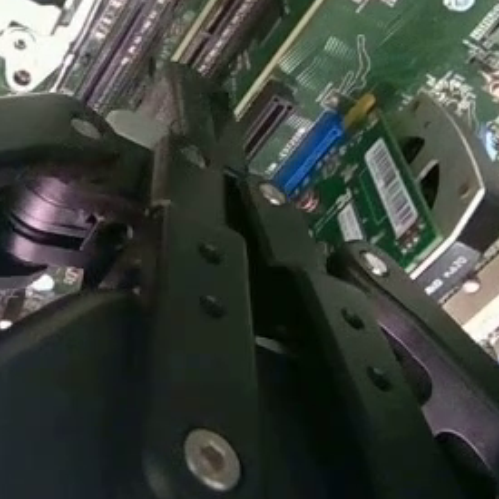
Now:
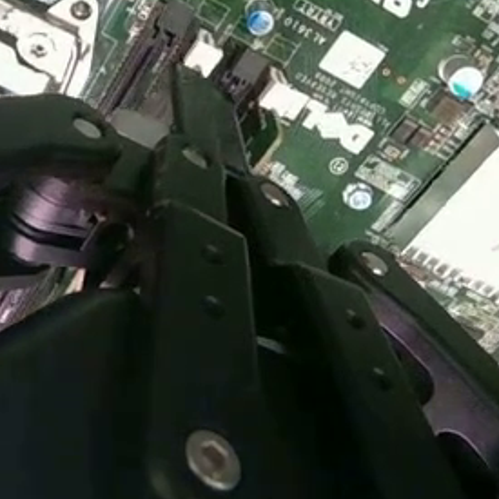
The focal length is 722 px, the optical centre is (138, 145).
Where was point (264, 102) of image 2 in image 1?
out of view
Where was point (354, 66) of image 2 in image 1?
out of view
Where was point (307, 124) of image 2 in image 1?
out of view
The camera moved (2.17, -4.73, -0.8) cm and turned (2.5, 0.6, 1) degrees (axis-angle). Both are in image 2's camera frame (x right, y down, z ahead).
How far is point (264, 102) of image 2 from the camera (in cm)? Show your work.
Match in image 1: out of view, so can't triangulate
Depth by eye ~ 16.8 cm
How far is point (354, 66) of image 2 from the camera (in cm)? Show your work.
Match in image 1: out of view, so can't triangulate
Depth by eye ~ 18.4 cm
